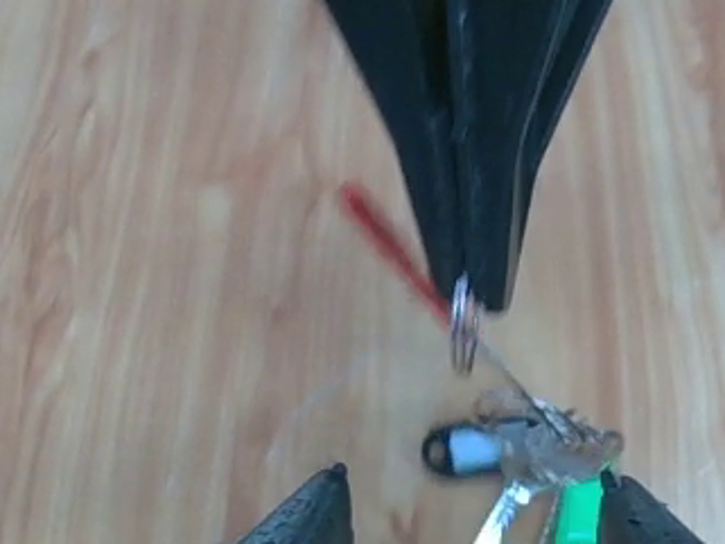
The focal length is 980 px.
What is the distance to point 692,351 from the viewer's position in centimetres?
37.5

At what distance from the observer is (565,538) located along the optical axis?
340 mm

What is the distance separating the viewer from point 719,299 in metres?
0.384

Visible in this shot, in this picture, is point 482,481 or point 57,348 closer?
point 482,481

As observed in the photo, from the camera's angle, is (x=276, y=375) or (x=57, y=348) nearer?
(x=276, y=375)

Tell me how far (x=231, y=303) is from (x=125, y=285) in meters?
0.050

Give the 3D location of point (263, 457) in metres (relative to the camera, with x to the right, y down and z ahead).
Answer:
(-0.038, 0.073, 0.387)

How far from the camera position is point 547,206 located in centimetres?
42.1

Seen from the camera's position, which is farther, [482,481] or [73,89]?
[73,89]

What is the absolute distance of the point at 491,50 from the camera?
145mm

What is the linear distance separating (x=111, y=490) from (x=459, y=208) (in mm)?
269

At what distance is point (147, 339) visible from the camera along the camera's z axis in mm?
425

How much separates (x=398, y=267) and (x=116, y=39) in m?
0.203

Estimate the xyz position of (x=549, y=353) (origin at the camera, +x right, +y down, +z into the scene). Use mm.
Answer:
(76, 33, 387)

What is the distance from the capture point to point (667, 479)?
351 millimetres

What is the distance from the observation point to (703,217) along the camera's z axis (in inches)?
15.93

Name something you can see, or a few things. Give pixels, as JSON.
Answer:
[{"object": "keyring", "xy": [464, 314]}]

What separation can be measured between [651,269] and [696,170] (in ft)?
0.177
